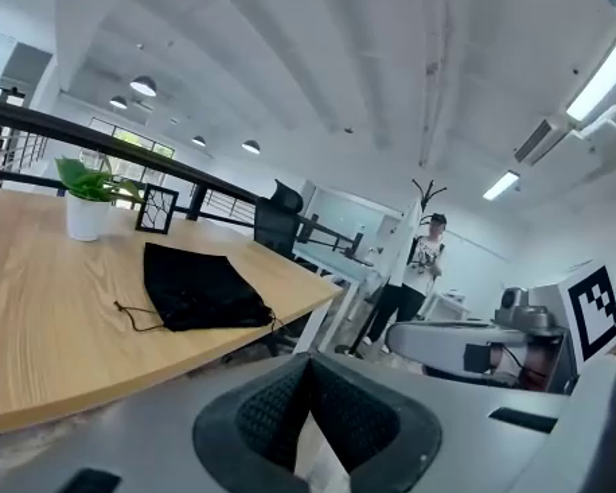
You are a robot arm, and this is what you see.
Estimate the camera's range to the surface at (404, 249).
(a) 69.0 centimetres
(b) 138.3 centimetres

(b) 138.3 centimetres

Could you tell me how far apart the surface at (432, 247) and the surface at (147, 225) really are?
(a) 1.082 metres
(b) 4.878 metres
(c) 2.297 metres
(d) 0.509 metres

(c) 2.297 metres

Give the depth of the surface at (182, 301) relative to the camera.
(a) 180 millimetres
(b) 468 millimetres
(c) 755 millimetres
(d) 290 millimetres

(d) 290 millimetres

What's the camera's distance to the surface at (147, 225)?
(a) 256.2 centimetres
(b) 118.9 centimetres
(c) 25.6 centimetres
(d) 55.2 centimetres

(d) 55.2 centimetres

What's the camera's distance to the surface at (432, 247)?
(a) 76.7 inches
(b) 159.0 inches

(a) 76.7 inches

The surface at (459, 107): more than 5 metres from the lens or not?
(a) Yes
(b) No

(b) No

